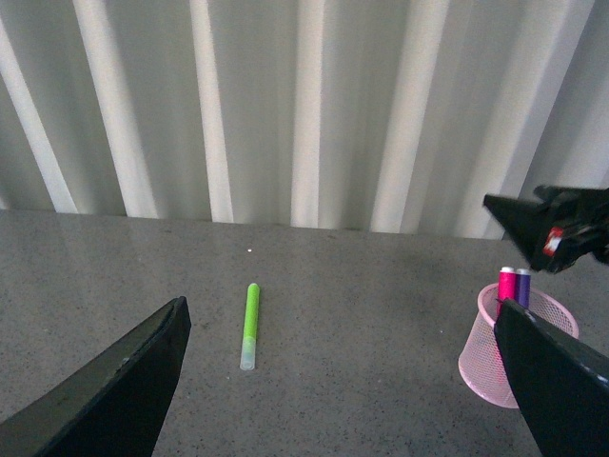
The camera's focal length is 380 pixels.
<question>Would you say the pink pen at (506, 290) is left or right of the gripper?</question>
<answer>right</answer>
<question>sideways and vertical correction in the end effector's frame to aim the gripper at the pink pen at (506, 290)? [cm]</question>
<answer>18.9 cm right, then 16.3 cm down</answer>
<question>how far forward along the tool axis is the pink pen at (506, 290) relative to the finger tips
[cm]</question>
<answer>21.3 cm</answer>
